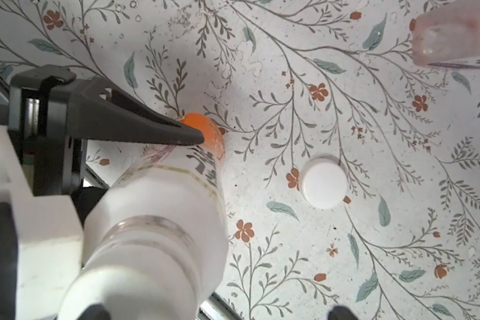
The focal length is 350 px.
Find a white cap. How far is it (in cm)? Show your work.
Location: (324, 177)
Opposite edges: (323, 158), (323, 208)
Size in the image = 208 - 158 = 50 px
Actual size ~ 4.0 cm
Depth = focal length * actual size / size in the image = 350 * 4.0 / 50 = 28.0 cm
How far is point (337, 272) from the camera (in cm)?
31.3
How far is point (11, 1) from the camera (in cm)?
29.3
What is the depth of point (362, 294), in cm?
31.5
